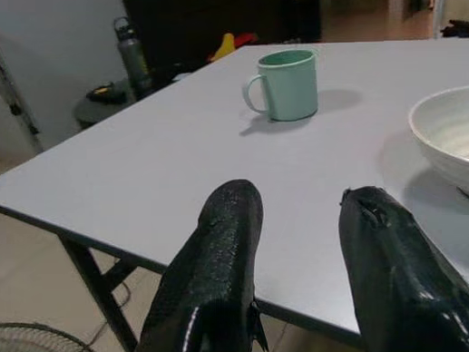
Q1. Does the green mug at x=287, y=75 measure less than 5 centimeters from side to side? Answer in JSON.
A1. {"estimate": false}

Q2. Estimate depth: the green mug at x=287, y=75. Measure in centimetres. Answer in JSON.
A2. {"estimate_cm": 46.2}

